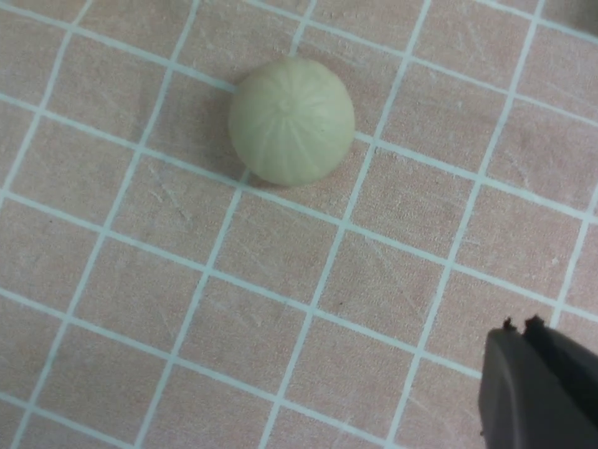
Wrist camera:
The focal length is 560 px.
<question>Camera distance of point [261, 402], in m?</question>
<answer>0.242 m</answer>
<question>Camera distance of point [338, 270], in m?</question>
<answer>0.250 m</answer>
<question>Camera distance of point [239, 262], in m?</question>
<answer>0.251 m</answer>
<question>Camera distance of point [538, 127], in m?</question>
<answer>0.258 m</answer>
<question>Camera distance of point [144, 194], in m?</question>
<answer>0.255 m</answer>
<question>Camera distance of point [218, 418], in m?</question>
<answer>0.242 m</answer>
